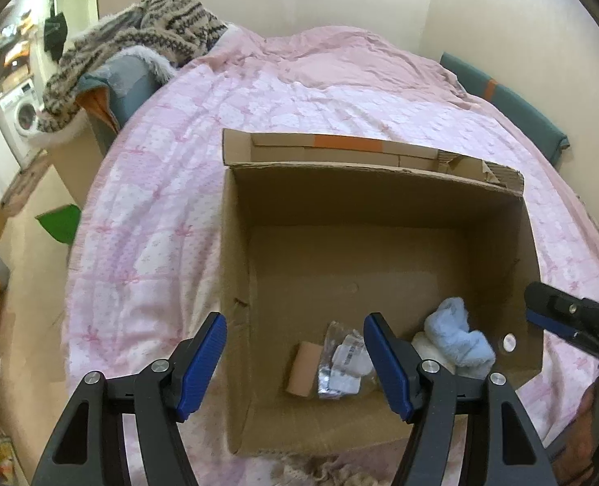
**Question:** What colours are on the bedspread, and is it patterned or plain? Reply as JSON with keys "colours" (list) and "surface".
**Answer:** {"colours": ["pink", "white"], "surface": "patterned"}

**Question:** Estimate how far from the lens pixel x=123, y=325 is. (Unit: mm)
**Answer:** 213mm

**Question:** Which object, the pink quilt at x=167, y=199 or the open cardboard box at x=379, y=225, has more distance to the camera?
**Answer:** the pink quilt

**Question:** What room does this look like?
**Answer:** a bedroom

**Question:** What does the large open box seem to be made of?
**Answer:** brown cardboard

